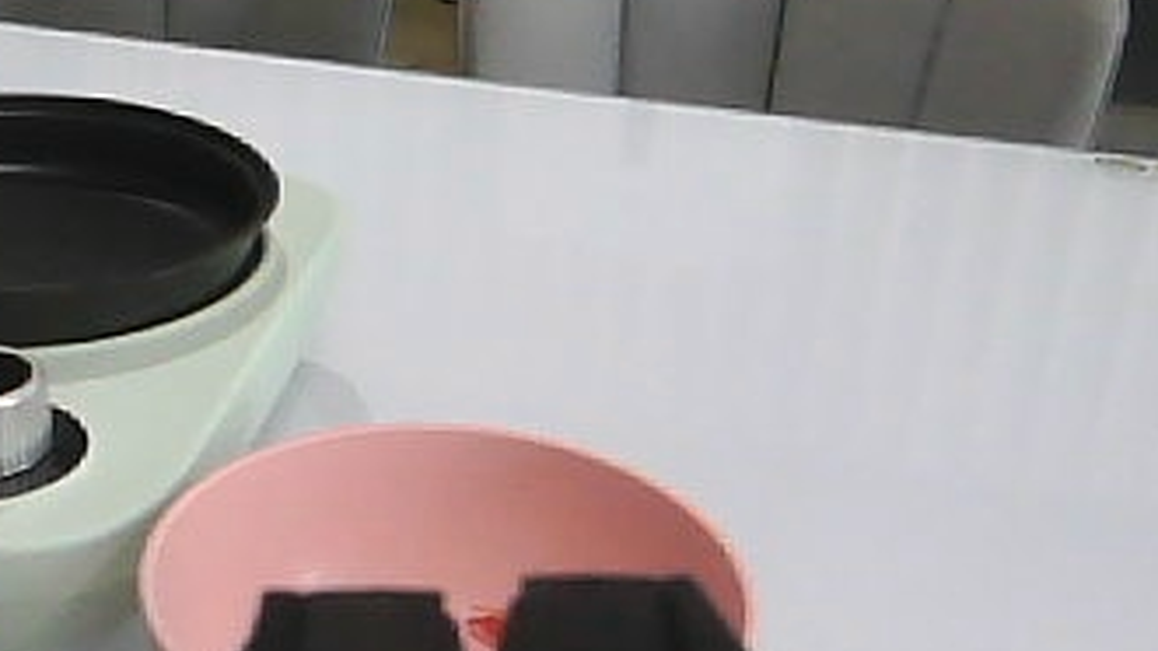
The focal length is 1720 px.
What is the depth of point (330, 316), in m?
0.622
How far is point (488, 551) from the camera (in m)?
0.425
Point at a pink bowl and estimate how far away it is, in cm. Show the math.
Pixel: (446, 509)
Endpoints: (140, 580), (726, 543)
Apparent size = √((726 - 140)² + (580 - 543)²) = 587 px
True size ≈ 13.1 cm
Distance from the camera = focal length × true size / apparent size = 1720 × 13.1 / 587 = 38.4 cm
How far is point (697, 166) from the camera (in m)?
0.812
